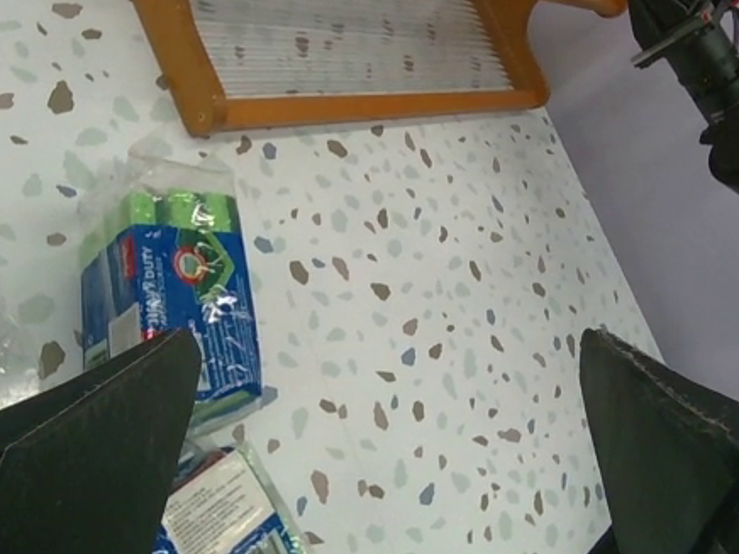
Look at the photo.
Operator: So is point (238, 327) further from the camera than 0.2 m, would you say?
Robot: yep
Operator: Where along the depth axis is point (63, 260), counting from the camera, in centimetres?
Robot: ~37.8 cm
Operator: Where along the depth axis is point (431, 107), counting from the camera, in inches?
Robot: ~24.9 in
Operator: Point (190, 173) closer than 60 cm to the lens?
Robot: yep
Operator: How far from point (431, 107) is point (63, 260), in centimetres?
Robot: ~37.6 cm
